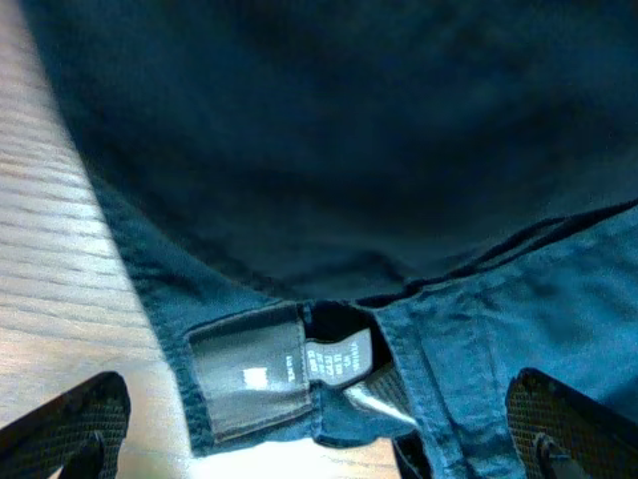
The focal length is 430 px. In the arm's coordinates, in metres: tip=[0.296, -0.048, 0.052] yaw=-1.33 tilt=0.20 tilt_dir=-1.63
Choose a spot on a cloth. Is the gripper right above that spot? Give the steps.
Cloth: at (444, 164)
Where the gripper would land: (282, 242)
Offset right in the picture ≈ 0.056 m
Offset up in the picture ≈ 0.026 m
Picture right, in the arm's axes = (cos(yaw), sin(yaw)) = (cos(-1.33), sin(-1.33)) = (0.238, -0.971)
Picture up, in the arm's axes = (-sin(yaw), cos(yaw)) = (0.971, 0.238)
Move = offset right × picture right + offset up × picture up = 0.056 × (0.238, -0.971) + 0.026 × (0.971, 0.238) = (0.039, -0.048) m
Target = tip + move = (0.296, -0.048) + (0.039, -0.048) = (0.335, -0.096) m
Distance to move = √(0.039² + (-0.048)²) = 0.062 m
Lined up (within 0.02 m)? 0.062 ≥ 0.02, so no
